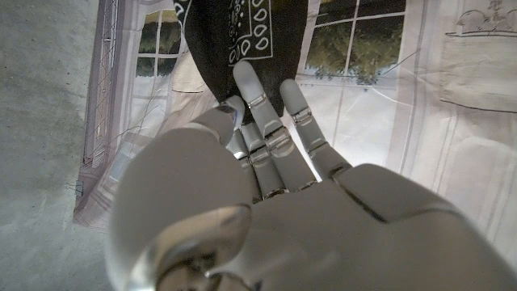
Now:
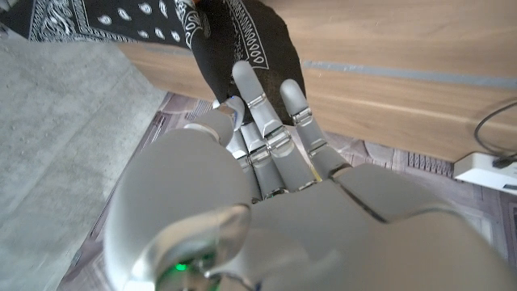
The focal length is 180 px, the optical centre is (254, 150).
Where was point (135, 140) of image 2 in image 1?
[90, 34]
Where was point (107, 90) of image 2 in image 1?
out of view
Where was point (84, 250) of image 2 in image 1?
[84, 180]
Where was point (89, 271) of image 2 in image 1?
[96, 195]
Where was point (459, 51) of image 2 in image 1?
out of view
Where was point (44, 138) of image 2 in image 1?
out of view
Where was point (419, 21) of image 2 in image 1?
out of view
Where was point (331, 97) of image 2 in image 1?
out of view
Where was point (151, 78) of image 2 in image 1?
out of view
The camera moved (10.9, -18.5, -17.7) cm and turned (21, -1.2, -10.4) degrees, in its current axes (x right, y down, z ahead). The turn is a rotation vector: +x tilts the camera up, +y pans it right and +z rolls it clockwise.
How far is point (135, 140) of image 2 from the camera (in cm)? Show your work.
Match in image 1: (90, 34)
Lens distortion: small, but non-square pixels can throw off triangulation
Depth ~ 100.5 cm
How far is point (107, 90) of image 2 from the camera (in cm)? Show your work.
Match in image 1: out of view, so can't triangulate
Depth ~ 83.2 cm
